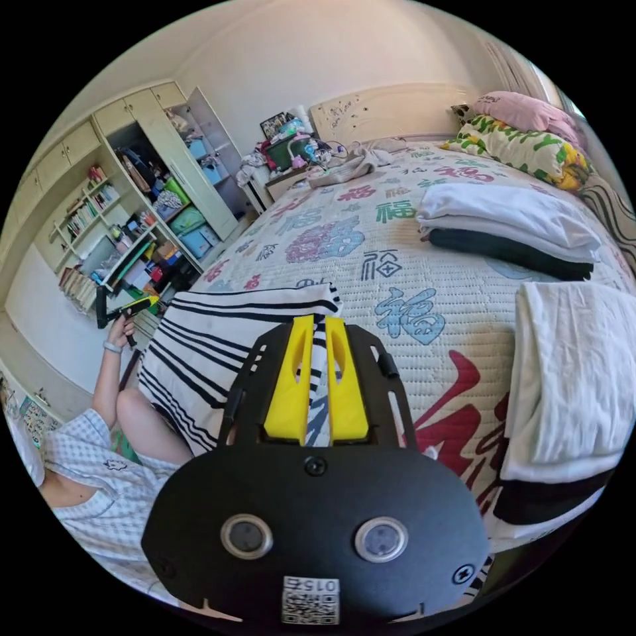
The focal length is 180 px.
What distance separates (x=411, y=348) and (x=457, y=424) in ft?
0.370

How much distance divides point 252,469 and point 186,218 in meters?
2.997

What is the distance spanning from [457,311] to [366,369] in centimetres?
23.5

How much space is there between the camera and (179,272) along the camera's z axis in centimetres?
199.8

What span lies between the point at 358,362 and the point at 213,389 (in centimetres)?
31.6

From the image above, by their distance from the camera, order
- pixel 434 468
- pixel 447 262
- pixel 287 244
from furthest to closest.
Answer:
pixel 287 244
pixel 447 262
pixel 434 468

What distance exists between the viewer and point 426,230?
30.4 centimetres

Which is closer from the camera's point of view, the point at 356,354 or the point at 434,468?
the point at 434,468

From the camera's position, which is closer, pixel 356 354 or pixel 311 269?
pixel 356 354

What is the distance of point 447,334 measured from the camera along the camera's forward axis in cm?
21.6

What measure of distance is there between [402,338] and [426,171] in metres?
0.796

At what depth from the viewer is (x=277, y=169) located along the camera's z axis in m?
1.790

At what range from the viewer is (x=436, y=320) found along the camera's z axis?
232mm

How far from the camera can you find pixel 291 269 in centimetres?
45.3

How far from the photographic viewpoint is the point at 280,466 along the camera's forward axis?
0.044 meters

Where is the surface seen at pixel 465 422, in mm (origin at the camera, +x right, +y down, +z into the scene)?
(168, 112, 152)

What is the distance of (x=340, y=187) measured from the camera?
74.5cm

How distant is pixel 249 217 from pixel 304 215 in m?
2.690

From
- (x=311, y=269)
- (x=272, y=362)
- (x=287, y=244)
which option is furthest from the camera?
(x=287, y=244)

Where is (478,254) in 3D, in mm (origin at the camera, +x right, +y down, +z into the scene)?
(301, -128, 254)

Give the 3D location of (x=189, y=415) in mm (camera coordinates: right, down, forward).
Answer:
(-258, 185, 294)

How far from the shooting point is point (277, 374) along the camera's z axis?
3.13 inches

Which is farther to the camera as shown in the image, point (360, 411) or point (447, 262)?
point (447, 262)
